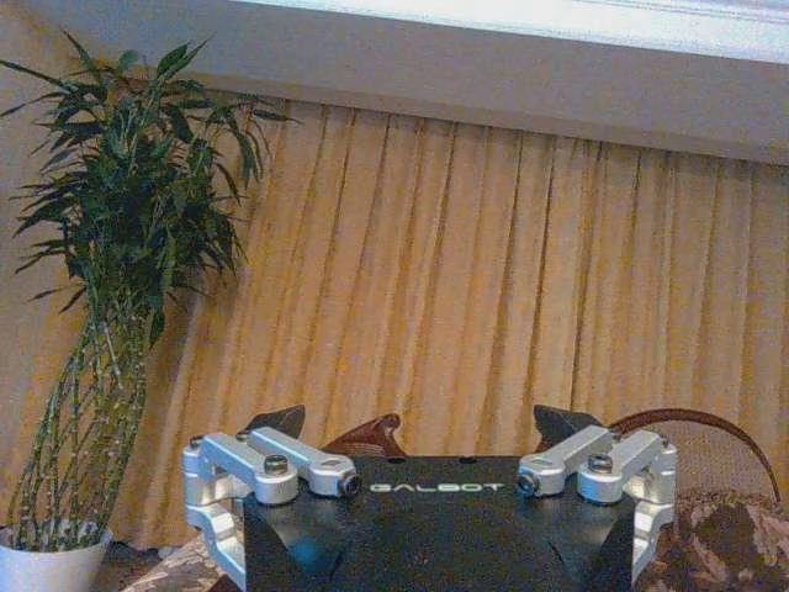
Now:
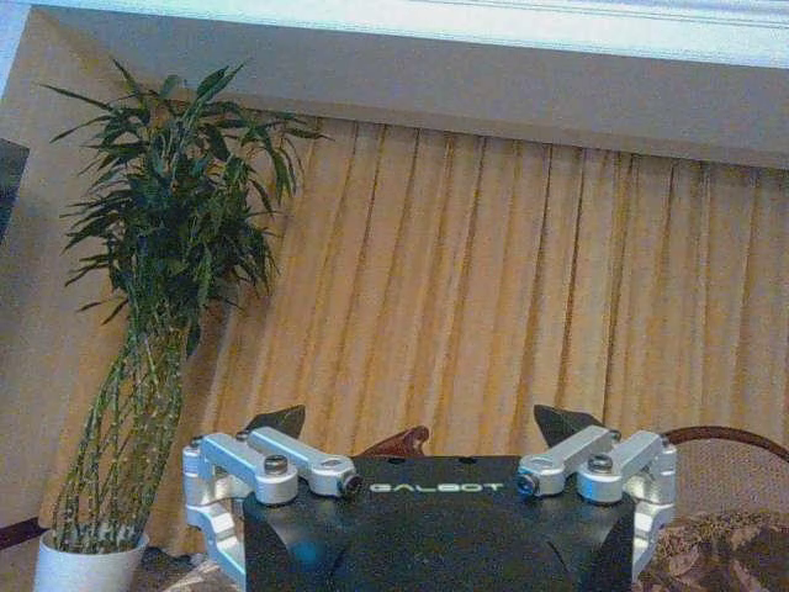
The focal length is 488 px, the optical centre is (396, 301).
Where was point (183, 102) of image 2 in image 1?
[141, 81]
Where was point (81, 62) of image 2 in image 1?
[29, 33]
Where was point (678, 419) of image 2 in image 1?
[642, 403]
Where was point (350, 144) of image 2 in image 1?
[320, 128]
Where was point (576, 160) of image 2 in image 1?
[546, 148]
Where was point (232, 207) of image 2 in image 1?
[196, 191]
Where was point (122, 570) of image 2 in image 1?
[85, 566]
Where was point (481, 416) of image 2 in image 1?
[452, 403]
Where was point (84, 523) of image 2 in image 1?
[42, 520]
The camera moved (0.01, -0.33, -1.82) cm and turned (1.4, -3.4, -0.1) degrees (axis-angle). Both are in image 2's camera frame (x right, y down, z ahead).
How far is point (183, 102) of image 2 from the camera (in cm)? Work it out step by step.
Match in image 1: (141, 81)
Lens distortion: small
With the camera's turn undone = (141, 81) rotated by (-1.4, 3.4, 0.1) degrees = (180, 101)
Disparity in x = 180 - 183 = -3 px, too small to triangulate
Estimated depth ≈ 242.7 cm
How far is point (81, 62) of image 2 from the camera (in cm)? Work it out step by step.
Match in image 1: (29, 33)
Lens distortion: small
With the camera's turn undone = (29, 33) rotated by (-1.4, 3.4, 0.1) degrees = (77, 58)
Disparity in x = 77 - 81 = -4 px, too small to triangulate
Estimated depth ≈ 223.0 cm
